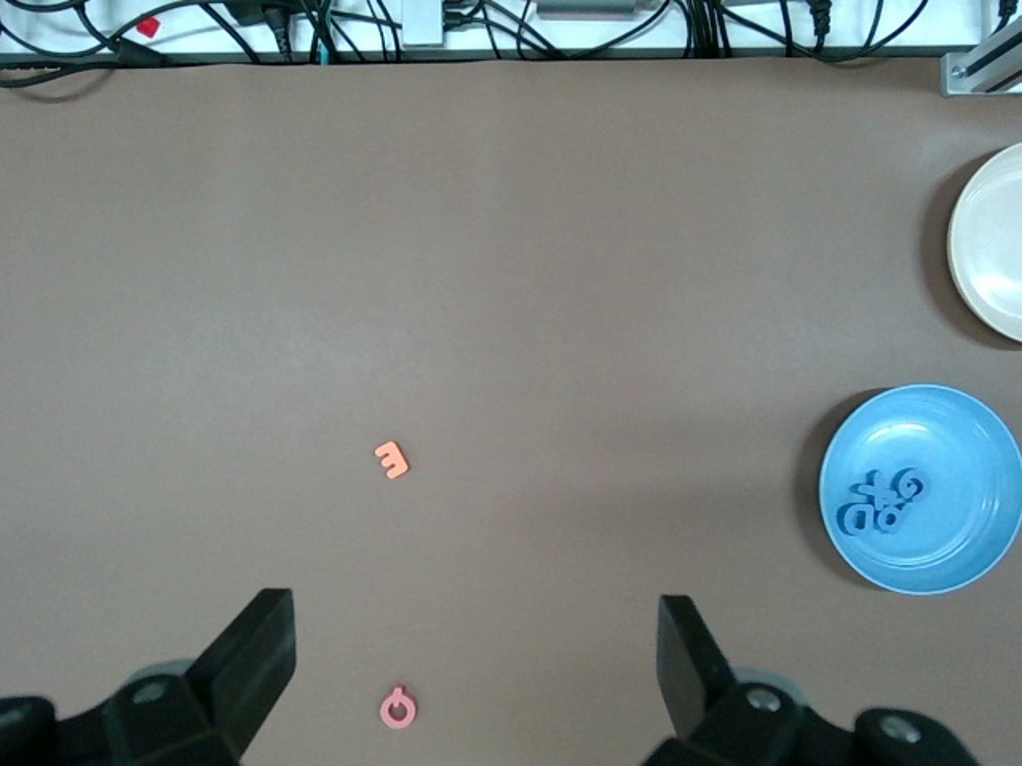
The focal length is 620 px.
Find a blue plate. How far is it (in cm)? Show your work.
Location: (920, 477)
Opposite edges: (920, 385), (920, 594)
Apparent span = 594 - 385 = 209 px
Real span ~ 20.0 cm
Distance from the camera = focal length * real span / apparent span = 620 * 20.0 / 209 = 59.3 cm
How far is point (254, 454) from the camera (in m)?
0.586
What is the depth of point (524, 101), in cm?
59.8
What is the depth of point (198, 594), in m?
0.584
